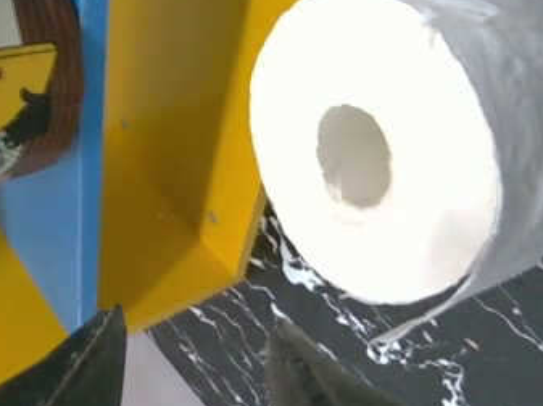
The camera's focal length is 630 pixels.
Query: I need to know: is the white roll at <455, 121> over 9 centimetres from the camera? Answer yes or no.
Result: yes
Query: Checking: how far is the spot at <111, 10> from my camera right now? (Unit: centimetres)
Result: 49.6 centimetres
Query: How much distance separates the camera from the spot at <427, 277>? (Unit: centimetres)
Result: 21.0 centimetres
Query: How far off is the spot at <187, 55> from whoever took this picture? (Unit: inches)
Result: 16.9 inches
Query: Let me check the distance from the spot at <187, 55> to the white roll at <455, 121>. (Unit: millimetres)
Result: 278 millimetres
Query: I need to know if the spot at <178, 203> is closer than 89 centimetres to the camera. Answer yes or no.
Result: yes
